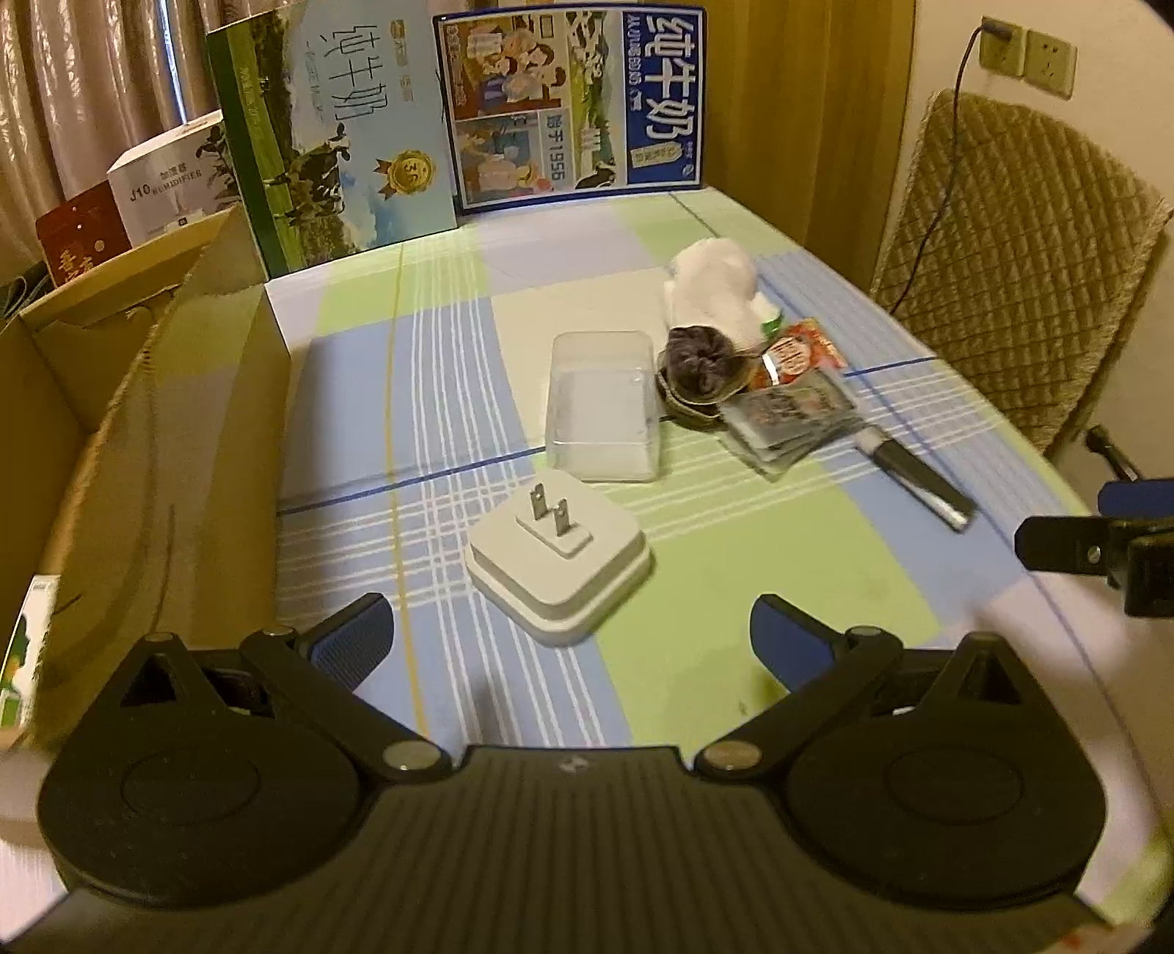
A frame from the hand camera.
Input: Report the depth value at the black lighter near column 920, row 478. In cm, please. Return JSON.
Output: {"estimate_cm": 25.2}
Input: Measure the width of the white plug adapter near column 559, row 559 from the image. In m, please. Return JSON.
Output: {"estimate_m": 0.065}
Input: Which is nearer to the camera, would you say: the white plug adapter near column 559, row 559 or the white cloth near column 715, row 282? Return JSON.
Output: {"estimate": "white plug adapter"}
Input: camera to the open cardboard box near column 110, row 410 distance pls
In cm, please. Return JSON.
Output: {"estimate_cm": 12.1}
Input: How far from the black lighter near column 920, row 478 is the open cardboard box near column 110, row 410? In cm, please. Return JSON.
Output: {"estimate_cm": 35.3}
